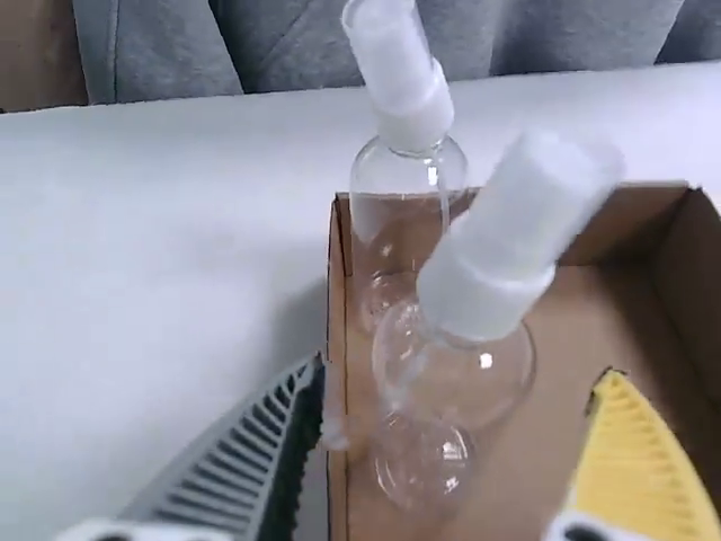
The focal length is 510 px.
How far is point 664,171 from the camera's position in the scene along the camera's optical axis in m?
0.30

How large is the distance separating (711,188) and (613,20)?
0.458 ft

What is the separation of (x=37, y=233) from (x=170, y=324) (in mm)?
98

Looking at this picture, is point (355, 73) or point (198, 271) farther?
point (355, 73)

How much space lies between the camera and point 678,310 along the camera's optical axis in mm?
227

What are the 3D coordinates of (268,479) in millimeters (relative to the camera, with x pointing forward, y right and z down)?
(86, -16, 35)

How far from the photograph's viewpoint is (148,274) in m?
0.25

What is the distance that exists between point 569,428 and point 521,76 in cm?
26.3

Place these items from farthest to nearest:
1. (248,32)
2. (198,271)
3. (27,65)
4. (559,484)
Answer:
(27,65), (248,32), (198,271), (559,484)

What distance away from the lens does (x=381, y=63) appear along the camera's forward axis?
0.445 feet

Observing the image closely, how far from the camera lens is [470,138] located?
321 millimetres

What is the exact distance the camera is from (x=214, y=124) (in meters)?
0.33

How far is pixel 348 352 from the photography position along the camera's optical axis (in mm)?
221

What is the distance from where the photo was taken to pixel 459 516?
0.594 feet

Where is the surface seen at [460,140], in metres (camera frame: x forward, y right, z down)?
(0.319, 0.062, -0.083)

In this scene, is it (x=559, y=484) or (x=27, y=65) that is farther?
(x=27, y=65)

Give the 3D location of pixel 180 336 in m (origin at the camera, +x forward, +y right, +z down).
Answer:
(0.228, -0.081, 0.028)

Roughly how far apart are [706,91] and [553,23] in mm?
121

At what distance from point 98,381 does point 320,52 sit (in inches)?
10.22

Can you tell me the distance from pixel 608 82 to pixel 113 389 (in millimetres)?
367

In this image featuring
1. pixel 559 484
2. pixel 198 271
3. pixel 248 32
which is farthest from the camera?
pixel 248 32

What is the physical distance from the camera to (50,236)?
0.866 feet

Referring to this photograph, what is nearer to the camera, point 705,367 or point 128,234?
point 705,367
